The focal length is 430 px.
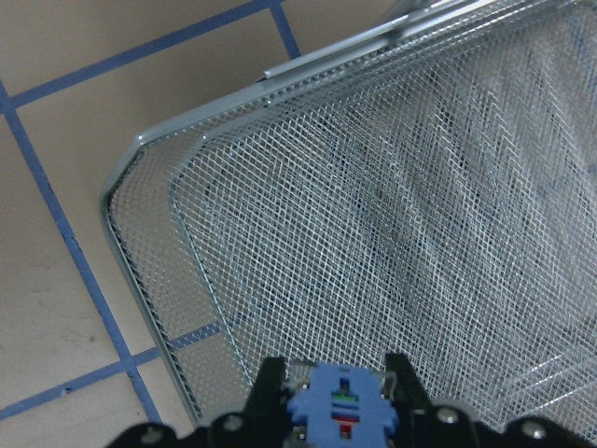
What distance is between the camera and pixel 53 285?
0.365 m

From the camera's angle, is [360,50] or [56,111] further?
[56,111]

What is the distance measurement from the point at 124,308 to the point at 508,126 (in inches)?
14.03

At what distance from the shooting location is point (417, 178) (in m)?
0.344

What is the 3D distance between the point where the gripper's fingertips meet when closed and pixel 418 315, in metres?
0.198

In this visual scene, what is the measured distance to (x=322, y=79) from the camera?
0.202 meters

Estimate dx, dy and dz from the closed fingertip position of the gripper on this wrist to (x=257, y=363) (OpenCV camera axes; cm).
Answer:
(-5.0, 6.2, 21.1)

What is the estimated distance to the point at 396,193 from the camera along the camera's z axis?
13.46 inches

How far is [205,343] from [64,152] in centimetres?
19.9

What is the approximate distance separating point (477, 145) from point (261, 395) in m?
0.292

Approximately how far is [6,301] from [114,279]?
0.304ft

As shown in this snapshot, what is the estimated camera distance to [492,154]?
349 mm

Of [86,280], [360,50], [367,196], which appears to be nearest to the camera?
[360,50]

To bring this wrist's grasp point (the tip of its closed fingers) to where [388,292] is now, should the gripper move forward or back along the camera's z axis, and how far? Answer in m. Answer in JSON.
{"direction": "forward", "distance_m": 0.178}

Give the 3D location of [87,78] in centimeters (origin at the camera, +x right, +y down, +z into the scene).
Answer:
(-17.7, -11.7, 35.2)

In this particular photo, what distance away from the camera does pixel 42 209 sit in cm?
35.8

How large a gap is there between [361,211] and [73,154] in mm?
242

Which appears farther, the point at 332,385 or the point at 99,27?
the point at 99,27

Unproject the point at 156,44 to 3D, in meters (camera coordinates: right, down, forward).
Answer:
(-0.121, -0.145, 0.353)

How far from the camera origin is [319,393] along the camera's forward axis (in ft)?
0.437

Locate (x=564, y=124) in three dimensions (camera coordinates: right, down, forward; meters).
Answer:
(0.217, -0.081, 0.358)

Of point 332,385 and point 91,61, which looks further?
point 91,61

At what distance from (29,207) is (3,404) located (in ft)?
0.571

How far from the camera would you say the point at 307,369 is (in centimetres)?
14.7

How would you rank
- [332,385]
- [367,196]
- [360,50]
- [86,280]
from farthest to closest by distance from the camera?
[86,280] → [367,196] → [360,50] → [332,385]

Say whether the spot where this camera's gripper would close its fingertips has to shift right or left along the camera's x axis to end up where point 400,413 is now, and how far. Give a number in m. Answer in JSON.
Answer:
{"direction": "right", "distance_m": 0.019}

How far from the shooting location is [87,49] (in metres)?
0.350
